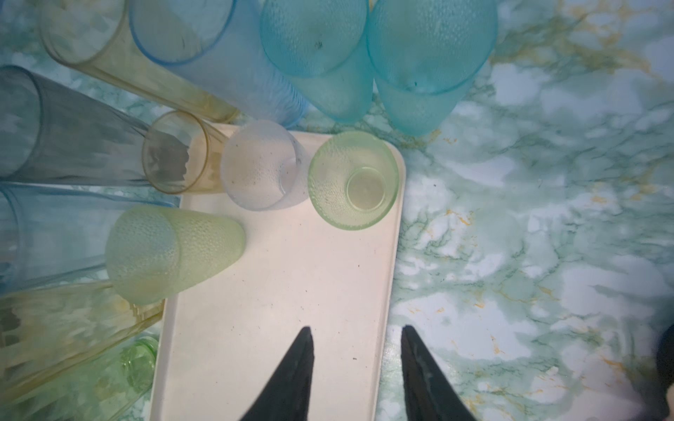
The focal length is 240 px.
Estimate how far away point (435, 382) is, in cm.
6.6
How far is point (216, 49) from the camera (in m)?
0.148
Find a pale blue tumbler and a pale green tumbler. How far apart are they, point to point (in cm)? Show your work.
Pale blue tumbler: at (431, 40), depth ~ 14.7 cm
Pale green tumbler: at (167, 250), depth ~ 19.1 cm
Difference in the image plane ~ 23.9 cm
Depth difference = 19.1 - 14.7 = 4.4 cm
Straight-line distance = sqrt(difference in the image plane**2 + depth difference**2) = sqrt(23.9**2 + 4.4**2) = 24.3 cm
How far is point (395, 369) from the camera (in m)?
0.250
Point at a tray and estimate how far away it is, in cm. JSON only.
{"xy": [312, 274], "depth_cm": 26.9}
